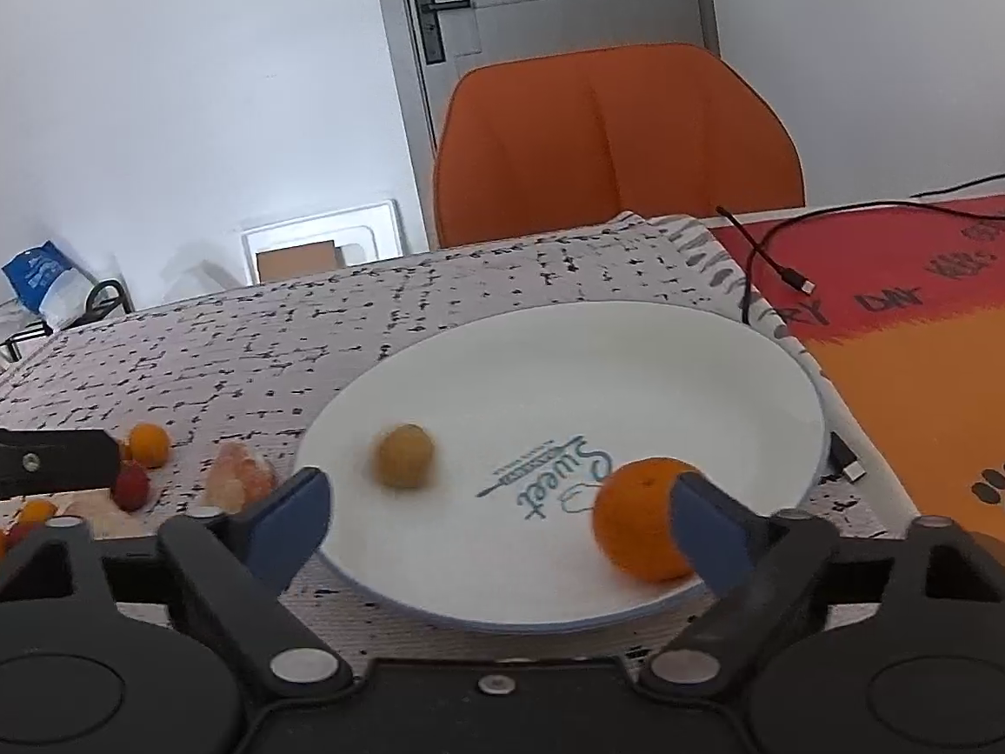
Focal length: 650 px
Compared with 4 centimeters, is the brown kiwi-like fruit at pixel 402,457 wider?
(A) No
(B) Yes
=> A
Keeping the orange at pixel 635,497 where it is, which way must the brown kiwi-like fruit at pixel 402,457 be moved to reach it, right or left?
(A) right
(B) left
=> A
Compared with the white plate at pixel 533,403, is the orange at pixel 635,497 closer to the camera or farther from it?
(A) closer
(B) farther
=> A
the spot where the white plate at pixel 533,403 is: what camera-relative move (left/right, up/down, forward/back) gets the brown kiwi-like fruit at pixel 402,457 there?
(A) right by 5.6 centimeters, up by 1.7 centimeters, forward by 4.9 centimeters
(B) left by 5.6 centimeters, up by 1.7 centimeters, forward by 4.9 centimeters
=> A
